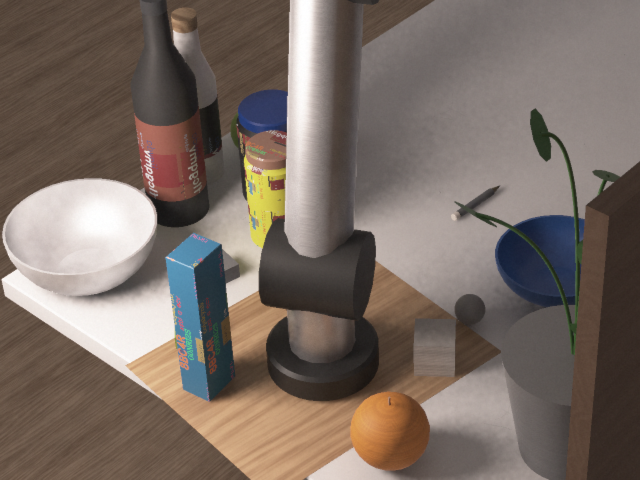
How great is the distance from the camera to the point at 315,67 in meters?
1.60

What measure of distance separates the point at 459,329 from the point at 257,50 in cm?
229.4

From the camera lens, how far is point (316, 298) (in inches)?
66.58

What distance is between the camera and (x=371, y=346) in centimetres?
178.2

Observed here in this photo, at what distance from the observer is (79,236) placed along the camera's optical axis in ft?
6.53

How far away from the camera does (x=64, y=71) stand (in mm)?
4016

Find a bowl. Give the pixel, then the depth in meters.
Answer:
(81, 235), 1.991 meters

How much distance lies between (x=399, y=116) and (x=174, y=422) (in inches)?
43.21

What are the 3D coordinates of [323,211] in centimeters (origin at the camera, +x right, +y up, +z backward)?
(0.4, 2.9, -166.3)

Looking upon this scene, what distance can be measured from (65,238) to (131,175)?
1701 millimetres

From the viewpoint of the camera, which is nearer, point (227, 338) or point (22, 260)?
point (227, 338)

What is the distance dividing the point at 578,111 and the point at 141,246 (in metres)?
0.64

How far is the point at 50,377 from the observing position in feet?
10.45

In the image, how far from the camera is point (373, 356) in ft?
5.82

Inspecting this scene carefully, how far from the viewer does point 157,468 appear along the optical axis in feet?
9.80

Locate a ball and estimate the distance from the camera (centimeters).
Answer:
[469, 309], 183.1 centimeters

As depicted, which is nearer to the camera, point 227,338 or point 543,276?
point 227,338

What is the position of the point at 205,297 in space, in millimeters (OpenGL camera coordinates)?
(-117, -59, -1696)

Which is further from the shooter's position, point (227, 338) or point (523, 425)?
point (227, 338)
